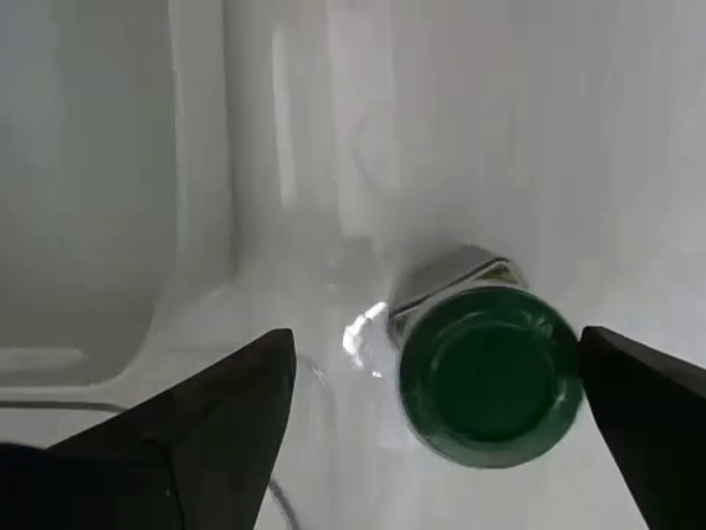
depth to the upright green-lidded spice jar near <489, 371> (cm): 10.2
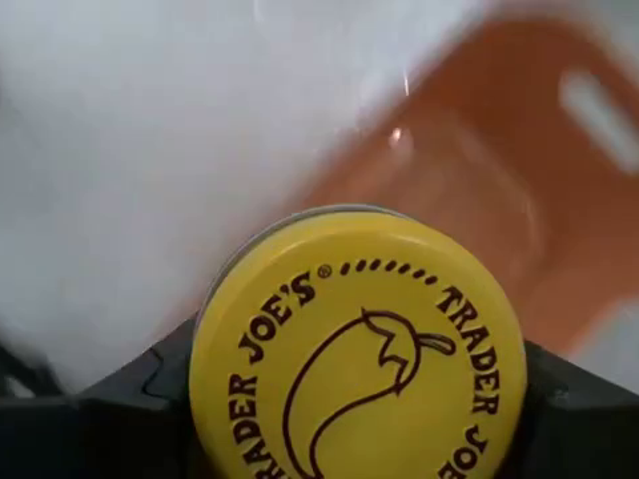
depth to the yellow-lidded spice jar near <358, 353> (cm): 6.5
